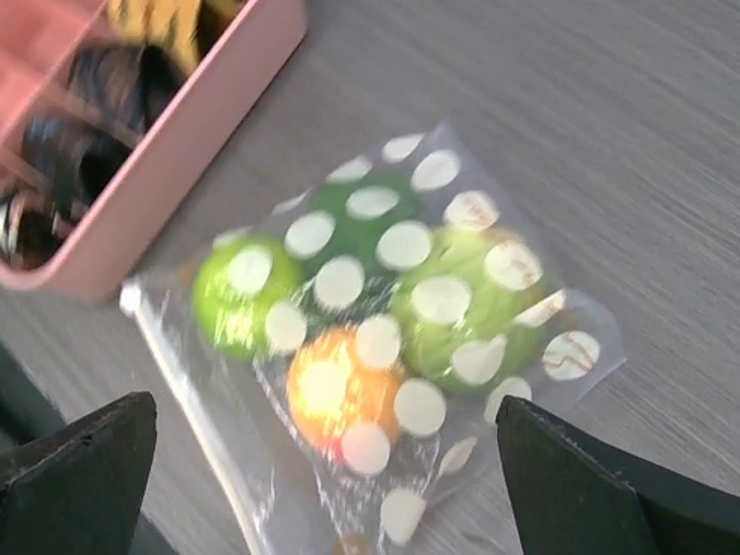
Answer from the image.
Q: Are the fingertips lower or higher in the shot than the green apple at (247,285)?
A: lower
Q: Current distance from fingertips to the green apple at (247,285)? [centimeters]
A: 21.0 cm
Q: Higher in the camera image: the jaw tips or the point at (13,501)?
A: the jaw tips
